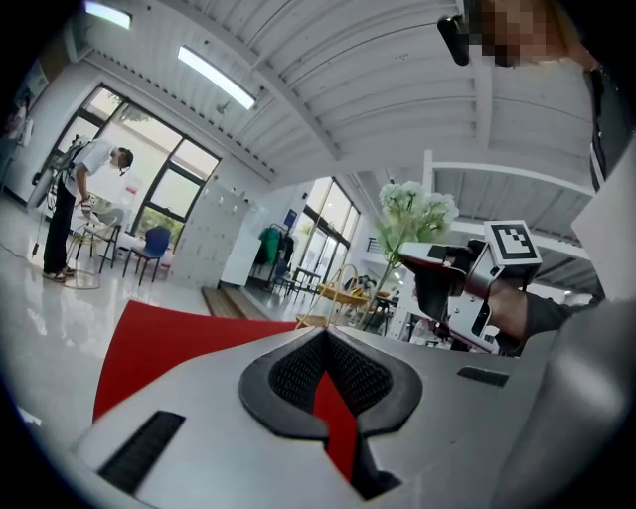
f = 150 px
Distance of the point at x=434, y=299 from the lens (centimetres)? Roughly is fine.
Close to 18 cm.
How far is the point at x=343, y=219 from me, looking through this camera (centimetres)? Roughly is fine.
Roughly 598 cm from the viewpoint.
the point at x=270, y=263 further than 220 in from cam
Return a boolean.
false
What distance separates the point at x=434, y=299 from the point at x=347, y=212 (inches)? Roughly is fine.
Straight line: 244 in.
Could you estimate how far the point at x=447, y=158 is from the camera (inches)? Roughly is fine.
Roughly 47 in from the viewpoint.
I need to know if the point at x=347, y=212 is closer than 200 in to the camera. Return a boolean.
false
